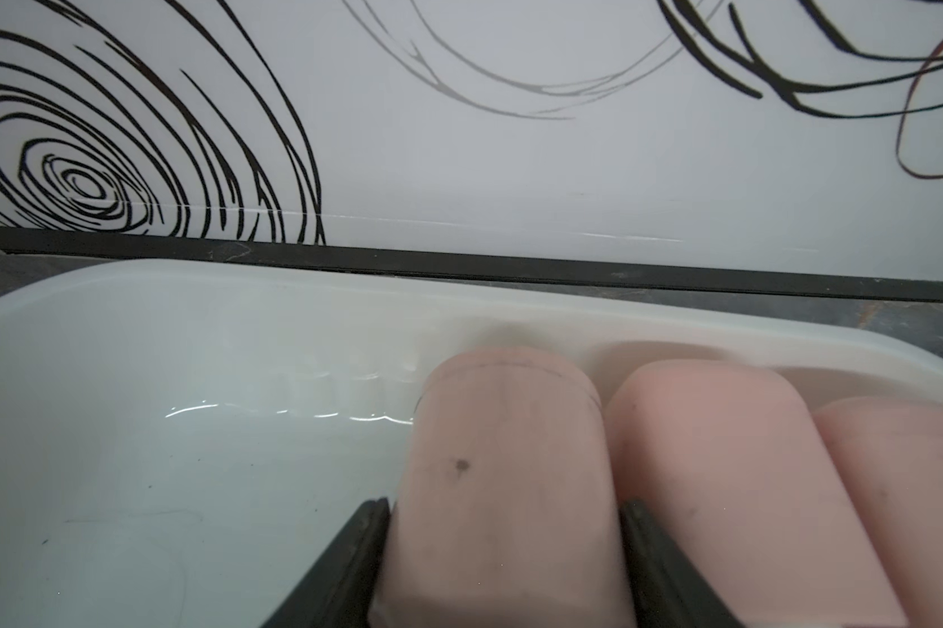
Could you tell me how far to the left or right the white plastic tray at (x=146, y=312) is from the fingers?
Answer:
Left by 5.0 in.
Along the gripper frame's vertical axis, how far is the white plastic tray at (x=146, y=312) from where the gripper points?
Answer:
Up by 1.0 in.
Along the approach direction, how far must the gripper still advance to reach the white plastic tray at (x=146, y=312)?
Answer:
Roughly 2.2 in.
